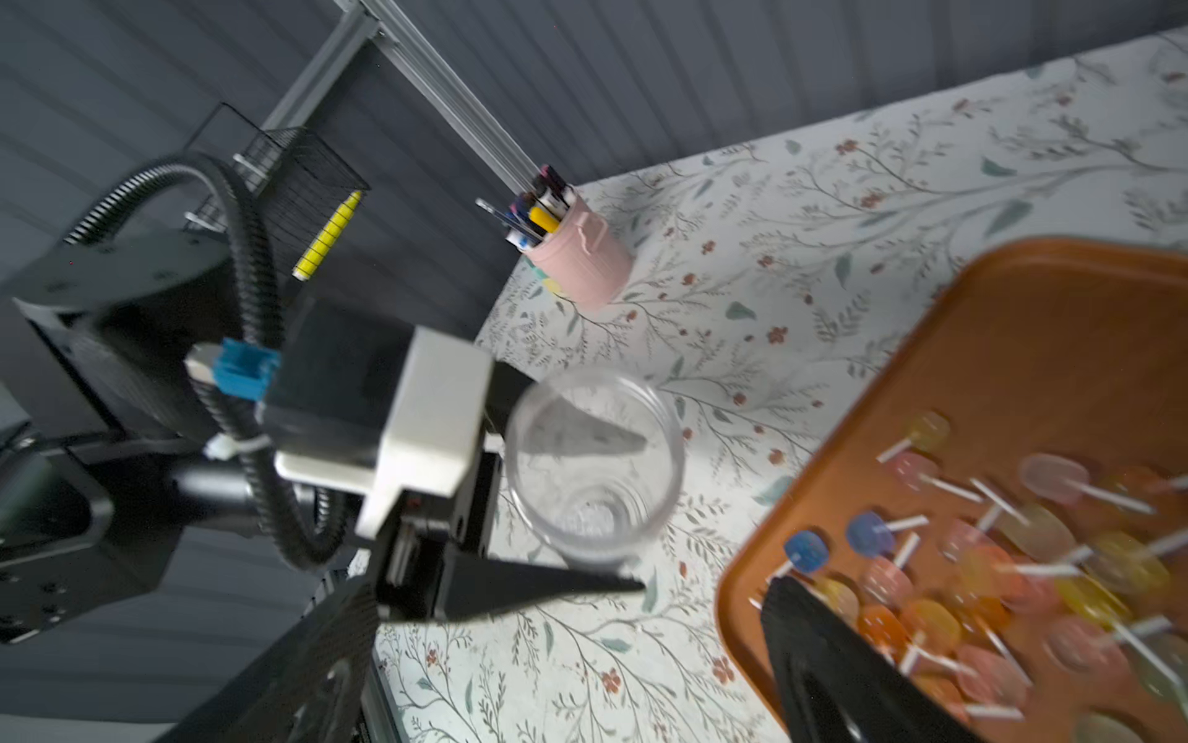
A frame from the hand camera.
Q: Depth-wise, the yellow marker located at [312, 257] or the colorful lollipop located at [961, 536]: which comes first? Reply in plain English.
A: That's the colorful lollipop.
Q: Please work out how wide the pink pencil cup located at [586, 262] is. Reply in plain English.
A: Around 106 mm across.
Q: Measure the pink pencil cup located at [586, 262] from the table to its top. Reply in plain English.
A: Its top is 100 mm up.
